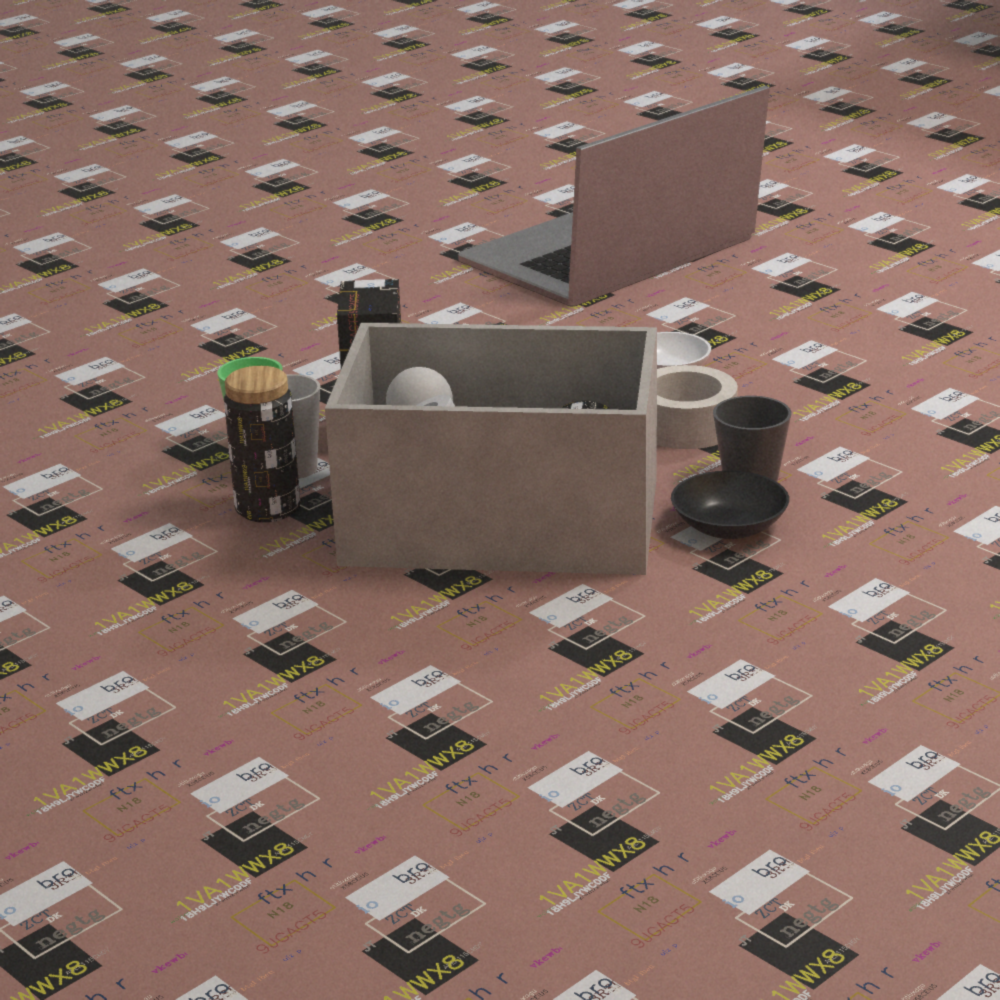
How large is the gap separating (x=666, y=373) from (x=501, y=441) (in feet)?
1.28

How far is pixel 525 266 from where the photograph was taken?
9.009ft

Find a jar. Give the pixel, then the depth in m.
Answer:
(261,444), 2.147 m

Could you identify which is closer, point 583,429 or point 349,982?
point 349,982

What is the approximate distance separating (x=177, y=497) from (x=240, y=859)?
627 millimetres

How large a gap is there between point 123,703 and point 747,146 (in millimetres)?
1229

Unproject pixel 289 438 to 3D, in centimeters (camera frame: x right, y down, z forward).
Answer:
(-21.0, -6.1, 216.4)

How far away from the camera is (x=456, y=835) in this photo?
1724mm

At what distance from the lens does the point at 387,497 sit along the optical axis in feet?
6.79

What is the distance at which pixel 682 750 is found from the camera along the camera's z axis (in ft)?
5.96

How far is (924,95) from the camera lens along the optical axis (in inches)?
131.59

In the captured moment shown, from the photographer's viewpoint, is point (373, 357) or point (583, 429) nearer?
point (583, 429)

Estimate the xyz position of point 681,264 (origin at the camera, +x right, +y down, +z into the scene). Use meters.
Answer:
(0.231, -0.299, 2.761)

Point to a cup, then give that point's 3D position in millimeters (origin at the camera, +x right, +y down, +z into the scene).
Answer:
(752, 434), at (253, -66, 2174)

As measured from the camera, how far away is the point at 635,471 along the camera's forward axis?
202.6 centimetres

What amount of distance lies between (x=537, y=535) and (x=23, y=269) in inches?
41.52

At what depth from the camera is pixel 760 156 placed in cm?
277.5

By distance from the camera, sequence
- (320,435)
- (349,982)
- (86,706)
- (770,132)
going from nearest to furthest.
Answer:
(349,982), (86,706), (320,435), (770,132)

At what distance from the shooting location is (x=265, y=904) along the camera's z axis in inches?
65.18
